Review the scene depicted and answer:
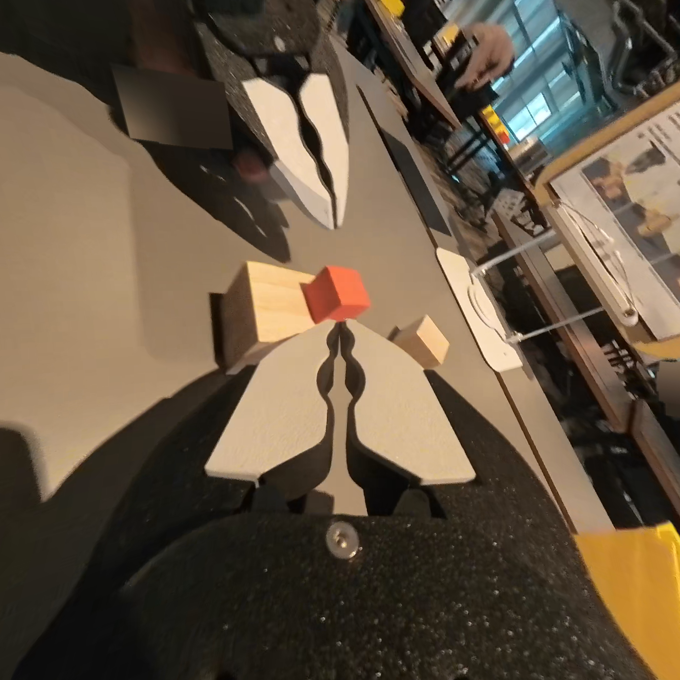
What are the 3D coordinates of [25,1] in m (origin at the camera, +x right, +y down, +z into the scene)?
(-0.212, -0.228, 0.192)

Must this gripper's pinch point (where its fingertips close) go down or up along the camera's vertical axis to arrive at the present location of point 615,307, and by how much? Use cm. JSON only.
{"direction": "up", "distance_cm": 3.4}

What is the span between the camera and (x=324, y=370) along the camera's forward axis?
0.318 feet

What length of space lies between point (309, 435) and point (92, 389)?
4.94 inches

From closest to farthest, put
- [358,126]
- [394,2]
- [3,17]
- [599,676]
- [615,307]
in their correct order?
[599,676] < [3,17] < [615,307] < [358,126] < [394,2]

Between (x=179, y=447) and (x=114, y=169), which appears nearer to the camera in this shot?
(x=179, y=447)

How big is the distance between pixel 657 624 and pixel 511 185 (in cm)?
465.4

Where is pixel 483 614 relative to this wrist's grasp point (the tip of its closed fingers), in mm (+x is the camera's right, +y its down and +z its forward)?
(21, 50, -102)

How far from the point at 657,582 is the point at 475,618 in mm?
344

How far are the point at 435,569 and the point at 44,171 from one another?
9.90 inches

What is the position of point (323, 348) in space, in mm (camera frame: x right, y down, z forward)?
(-6, 3, 102)

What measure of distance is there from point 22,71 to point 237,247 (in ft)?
0.513

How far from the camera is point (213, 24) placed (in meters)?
0.148

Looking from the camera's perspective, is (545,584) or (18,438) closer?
(545,584)

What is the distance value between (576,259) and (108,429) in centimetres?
58.1

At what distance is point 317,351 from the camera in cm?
10.1

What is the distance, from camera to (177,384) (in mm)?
157

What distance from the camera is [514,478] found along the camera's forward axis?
6.2 centimetres

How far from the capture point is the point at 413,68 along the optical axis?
2.007 metres

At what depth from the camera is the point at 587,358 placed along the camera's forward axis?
4.582ft

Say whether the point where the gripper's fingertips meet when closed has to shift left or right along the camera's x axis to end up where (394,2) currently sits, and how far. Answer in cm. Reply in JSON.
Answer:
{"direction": "right", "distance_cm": 46.5}

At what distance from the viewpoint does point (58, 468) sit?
11.7 centimetres

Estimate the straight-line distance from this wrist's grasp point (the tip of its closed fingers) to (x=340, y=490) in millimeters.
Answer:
122

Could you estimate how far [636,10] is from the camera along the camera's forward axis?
169.65 inches

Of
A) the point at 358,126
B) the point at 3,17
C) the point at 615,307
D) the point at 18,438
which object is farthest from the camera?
the point at 358,126

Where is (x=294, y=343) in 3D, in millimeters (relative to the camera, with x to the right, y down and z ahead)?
(-17, 1, 106)

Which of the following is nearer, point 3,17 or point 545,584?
point 545,584
